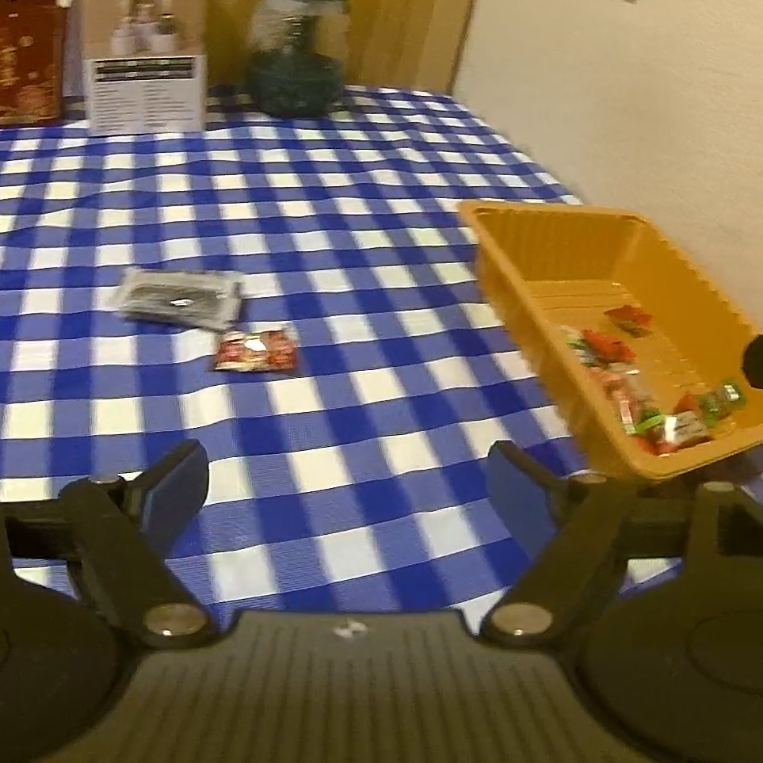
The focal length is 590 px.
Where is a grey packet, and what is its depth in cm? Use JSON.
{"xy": [181, 297], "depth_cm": 39.0}
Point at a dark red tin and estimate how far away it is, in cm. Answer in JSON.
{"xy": [14, 58], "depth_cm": 53.7}
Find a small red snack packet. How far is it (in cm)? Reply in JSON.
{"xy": [256, 351], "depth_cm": 37.5}
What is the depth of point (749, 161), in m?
0.44
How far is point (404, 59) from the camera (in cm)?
82.6
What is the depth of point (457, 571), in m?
0.28
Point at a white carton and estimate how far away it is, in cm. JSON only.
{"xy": [147, 47], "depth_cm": 55.8}
